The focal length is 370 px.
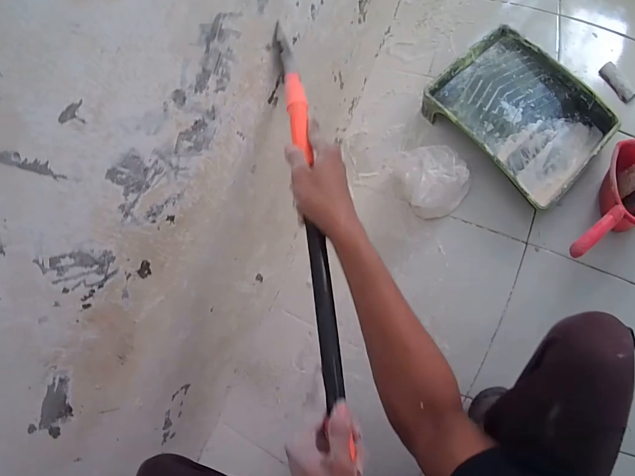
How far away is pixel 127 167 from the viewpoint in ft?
1.23

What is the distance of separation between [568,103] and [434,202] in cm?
38.8

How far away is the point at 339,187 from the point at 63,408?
475 mm

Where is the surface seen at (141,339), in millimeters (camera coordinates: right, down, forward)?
(-254, 153, 486)

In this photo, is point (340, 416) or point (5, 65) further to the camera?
point (340, 416)

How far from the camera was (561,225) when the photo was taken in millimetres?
592

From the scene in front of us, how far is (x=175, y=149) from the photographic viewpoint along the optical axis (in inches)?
16.93

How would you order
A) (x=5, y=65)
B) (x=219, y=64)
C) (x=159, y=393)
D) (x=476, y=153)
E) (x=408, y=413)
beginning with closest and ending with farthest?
(x=5, y=65), (x=408, y=413), (x=219, y=64), (x=159, y=393), (x=476, y=153)

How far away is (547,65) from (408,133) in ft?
1.18

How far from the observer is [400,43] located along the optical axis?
2.649ft

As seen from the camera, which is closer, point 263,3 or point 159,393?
point 263,3

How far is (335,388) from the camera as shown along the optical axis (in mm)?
365

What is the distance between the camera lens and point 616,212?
44.7 centimetres

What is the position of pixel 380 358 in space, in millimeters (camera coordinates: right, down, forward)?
(70, 131, 387)

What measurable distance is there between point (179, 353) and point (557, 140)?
32.35 inches

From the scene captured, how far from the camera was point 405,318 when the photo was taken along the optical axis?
1.257ft

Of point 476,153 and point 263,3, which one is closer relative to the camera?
point 263,3

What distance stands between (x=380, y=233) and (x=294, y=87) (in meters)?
0.35

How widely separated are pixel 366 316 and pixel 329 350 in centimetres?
5.4

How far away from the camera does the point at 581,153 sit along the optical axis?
59.0 cm

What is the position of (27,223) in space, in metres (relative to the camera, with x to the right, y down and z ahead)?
(-0.289, -0.011, 0.289)

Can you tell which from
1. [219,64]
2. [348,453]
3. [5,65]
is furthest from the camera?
[219,64]

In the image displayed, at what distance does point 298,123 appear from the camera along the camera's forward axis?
481 mm
